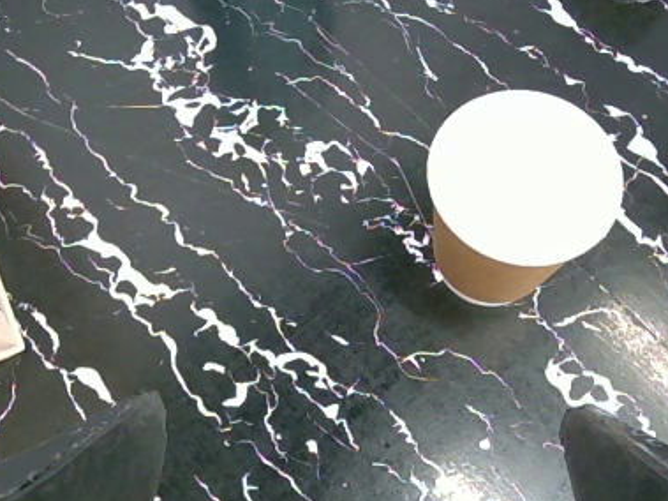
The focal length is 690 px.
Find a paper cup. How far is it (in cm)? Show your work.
Pixel: (524, 170)
Opposite edges: (434, 203), (623, 187)
Apparent span = sqrt((623 - 434)**2 + (203 - 187)**2) = 190 px
Real span ~ 8.6 cm
Depth = focal length * real span / apparent span = 690 * 8.6 / 190 = 31.2 cm
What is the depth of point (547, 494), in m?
0.356
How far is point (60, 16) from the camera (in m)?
0.436
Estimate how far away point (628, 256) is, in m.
0.399
